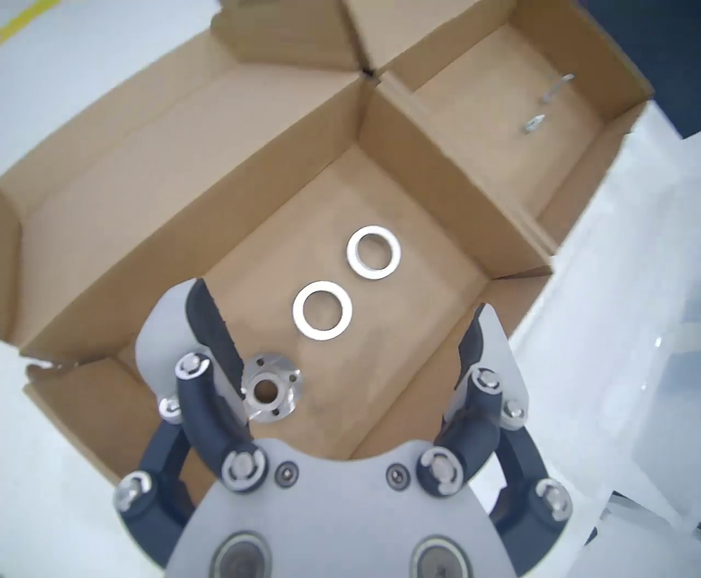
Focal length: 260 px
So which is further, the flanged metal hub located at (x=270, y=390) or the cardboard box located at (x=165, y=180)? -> the flanged metal hub
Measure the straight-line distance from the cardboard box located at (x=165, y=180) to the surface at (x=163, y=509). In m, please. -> 0.207 m
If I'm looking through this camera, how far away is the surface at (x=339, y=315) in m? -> 0.241 m
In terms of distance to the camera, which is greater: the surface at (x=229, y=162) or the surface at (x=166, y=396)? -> the surface at (x=229, y=162)
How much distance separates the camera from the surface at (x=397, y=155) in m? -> 0.239 m
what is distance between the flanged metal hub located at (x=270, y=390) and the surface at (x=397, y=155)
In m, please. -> 0.239 m
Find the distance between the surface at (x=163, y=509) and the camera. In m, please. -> 0.063 m
